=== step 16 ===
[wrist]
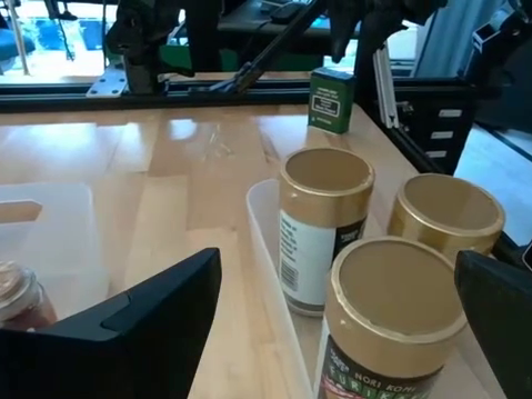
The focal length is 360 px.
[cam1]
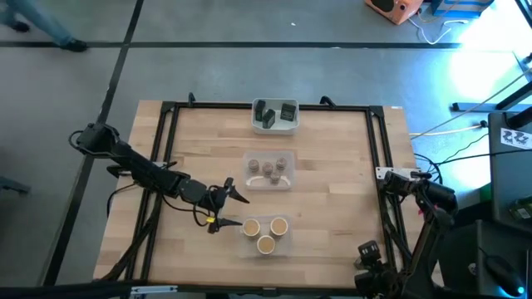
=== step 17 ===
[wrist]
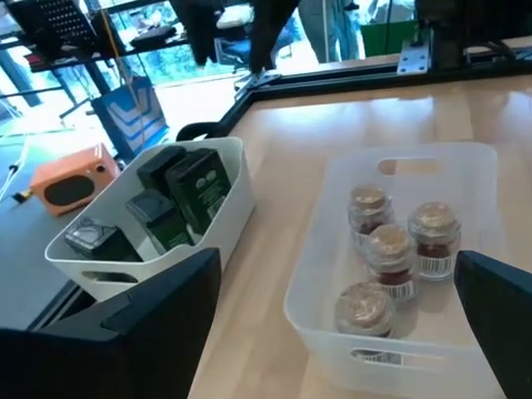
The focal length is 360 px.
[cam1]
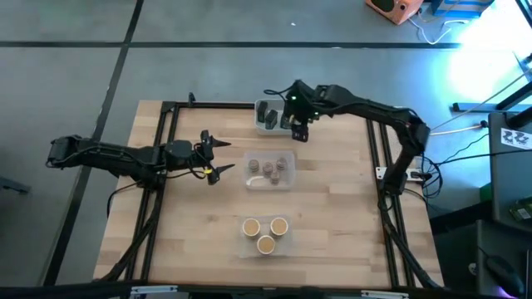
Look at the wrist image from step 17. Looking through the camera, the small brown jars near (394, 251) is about 0.253 m away.
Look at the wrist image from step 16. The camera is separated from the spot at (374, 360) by 0.137 m.
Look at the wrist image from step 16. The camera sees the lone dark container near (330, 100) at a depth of 0.510 m.
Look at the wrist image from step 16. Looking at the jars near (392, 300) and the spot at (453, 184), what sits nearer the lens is the jars near (392, 300).
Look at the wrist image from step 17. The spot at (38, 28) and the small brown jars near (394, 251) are 2.780 m apart.
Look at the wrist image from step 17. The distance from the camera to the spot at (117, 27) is 2.333 m.
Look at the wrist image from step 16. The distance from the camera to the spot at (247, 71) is 0.573 m.
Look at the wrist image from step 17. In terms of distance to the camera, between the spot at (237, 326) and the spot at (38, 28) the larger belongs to the spot at (38, 28).
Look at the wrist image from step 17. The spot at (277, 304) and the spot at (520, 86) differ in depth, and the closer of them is the spot at (277, 304).
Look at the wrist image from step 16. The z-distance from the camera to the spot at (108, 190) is 0.403 m.
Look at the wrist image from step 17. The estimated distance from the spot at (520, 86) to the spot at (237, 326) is 0.531 m.
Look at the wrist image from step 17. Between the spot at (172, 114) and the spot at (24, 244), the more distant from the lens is the spot at (172, 114).
